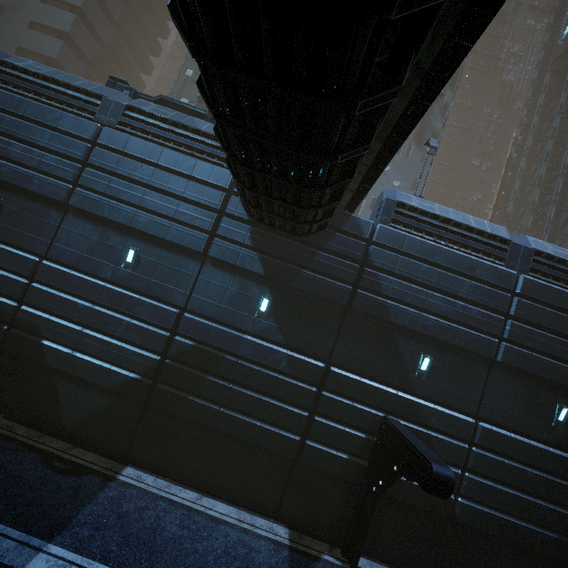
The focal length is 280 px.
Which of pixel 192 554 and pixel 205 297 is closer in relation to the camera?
pixel 192 554

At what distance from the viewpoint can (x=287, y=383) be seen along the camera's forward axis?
10.7 metres

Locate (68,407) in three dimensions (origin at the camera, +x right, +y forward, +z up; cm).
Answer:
(-816, 1077, -470)

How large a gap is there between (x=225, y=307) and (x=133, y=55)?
44.1 meters

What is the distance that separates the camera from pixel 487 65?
55156mm

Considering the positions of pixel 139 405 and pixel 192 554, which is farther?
pixel 139 405

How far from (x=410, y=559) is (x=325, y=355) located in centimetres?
788

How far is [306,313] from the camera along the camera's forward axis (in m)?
11.2

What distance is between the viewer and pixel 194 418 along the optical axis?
34.7ft

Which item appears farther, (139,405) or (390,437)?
(139,405)

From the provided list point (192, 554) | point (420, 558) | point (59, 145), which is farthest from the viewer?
point (59, 145)

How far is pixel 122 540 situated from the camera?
7668 millimetres

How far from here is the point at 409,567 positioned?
10312mm

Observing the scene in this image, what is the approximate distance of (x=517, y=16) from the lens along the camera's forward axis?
56469 millimetres

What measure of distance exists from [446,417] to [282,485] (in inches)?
262

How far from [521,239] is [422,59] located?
1112 centimetres

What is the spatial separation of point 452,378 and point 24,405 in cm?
1639

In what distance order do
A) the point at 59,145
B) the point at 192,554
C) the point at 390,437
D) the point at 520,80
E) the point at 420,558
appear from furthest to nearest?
the point at 520,80 → the point at 59,145 → the point at 420,558 → the point at 390,437 → the point at 192,554

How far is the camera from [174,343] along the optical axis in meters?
10.8

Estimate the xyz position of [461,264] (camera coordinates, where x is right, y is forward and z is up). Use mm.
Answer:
(7054, 11258, 792)

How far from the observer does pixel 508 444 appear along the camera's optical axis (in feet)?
34.7

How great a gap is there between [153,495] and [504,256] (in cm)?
1598

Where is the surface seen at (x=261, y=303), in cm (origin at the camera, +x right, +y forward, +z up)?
(-89, 1117, -79)
